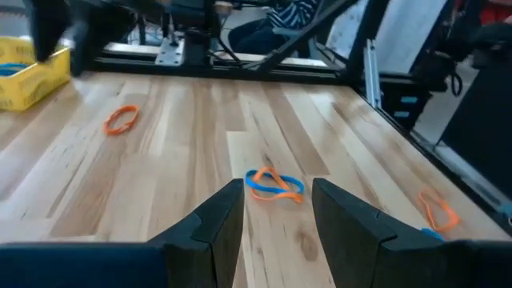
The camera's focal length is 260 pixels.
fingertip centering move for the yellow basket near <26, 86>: Left by 33.4 cm / up by 1.1 cm
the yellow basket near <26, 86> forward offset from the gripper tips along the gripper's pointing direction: 26.7 cm
